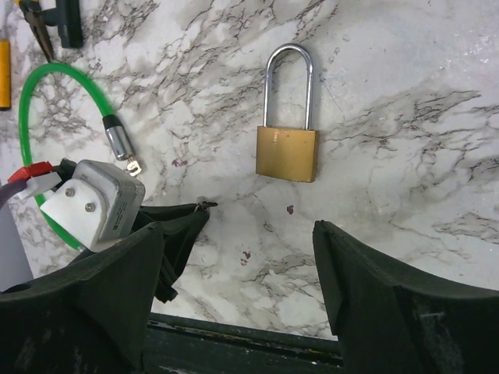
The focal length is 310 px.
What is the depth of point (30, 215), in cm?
60.1
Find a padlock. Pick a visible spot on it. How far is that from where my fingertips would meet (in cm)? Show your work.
Where the fingertips would meet: pixel (239, 229), depth ≈ 14.9 cm
Padlock: pixel (286, 151), depth ≈ 26.7 cm
Forward = object depth − fingertip depth = 26.7 − 14.9 = 11.8 cm
Right of the fingertips ≈ 3.6 cm
Down from the fingertips ≈ -5.2 cm
Total distance = √(forward² + right² + down²) = √(11.8² + 3.6² + (-5.2)²) = 13.4 cm
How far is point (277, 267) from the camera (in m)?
0.32
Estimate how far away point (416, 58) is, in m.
0.22
